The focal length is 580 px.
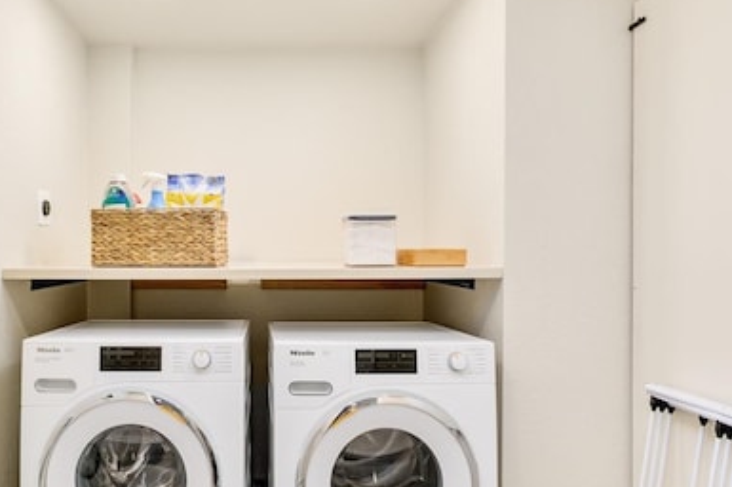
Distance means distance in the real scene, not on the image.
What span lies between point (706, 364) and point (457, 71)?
4.33 feet

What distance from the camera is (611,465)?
1921 mm

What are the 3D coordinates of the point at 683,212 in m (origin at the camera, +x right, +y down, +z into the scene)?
(0.85, -0.08, 1.74)

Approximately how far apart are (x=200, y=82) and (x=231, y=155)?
1.20 ft

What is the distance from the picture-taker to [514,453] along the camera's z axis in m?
1.87

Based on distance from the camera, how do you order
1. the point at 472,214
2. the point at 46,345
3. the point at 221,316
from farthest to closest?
the point at 221,316 → the point at 472,214 → the point at 46,345

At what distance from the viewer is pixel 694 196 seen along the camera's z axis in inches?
67.0

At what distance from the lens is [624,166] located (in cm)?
197

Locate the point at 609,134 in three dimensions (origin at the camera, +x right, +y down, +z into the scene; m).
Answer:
(0.74, -0.34, 1.96)

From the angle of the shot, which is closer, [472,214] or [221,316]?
[472,214]

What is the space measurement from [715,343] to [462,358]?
62 cm

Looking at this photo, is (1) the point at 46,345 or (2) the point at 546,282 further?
(2) the point at 546,282

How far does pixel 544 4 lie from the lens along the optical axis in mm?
1953

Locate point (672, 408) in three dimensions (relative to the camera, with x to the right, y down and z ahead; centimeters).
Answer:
(82, 45, 170)

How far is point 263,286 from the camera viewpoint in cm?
264

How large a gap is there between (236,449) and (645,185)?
1449 mm

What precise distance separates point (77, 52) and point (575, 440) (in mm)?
2432

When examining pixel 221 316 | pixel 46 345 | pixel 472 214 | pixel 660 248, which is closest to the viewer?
pixel 46 345

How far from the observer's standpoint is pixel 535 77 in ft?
6.35

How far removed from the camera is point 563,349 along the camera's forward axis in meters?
1.91

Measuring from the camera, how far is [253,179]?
2702 millimetres

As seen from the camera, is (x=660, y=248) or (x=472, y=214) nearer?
(x=660, y=248)

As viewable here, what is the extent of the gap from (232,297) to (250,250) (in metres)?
0.24
